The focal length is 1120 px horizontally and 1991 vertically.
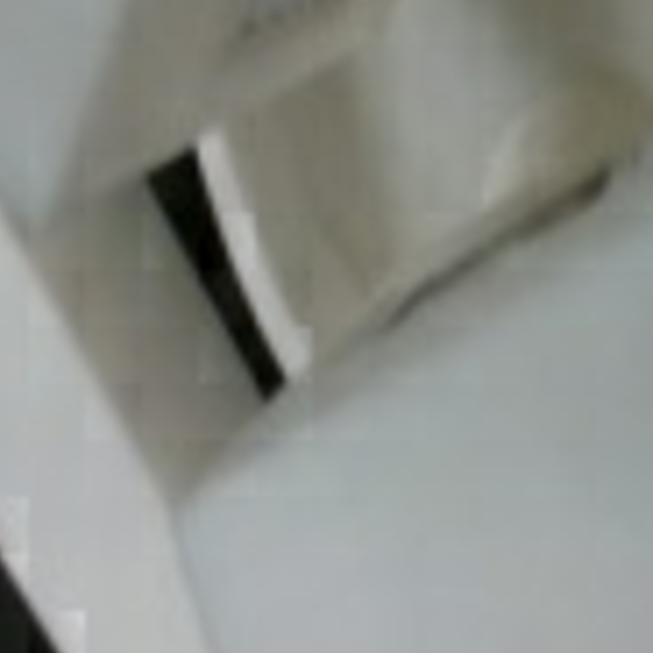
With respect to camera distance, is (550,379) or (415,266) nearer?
(550,379)

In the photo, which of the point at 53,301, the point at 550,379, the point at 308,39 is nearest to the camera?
the point at 550,379

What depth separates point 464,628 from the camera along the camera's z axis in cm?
7.0

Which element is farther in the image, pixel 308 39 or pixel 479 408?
pixel 308 39

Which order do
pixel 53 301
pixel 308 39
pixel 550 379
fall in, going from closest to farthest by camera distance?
pixel 550 379 → pixel 308 39 → pixel 53 301

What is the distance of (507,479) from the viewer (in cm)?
6.8

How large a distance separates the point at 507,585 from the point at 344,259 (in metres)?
0.08

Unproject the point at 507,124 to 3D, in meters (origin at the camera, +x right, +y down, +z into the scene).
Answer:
(0.024, -0.016, 0.150)

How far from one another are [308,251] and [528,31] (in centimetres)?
3.5

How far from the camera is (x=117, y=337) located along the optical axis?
0.15 meters

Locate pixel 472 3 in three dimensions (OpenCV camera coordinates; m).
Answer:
(0.019, -0.024, 0.149)

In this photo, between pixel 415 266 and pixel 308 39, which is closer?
pixel 308 39

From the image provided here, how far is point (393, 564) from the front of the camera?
70mm

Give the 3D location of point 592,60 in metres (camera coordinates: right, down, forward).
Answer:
(0.035, -0.020, 0.147)

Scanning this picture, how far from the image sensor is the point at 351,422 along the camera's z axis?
0.07 meters

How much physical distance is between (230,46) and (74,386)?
6.5cm

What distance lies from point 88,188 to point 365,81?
0.08 metres

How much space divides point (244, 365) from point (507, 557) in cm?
10.8

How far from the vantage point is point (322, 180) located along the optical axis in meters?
0.14

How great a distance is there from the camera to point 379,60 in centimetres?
15.1

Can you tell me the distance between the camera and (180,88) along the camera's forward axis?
0.270 ft

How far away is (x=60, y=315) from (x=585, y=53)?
2.75 inches

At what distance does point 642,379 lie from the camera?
65 mm
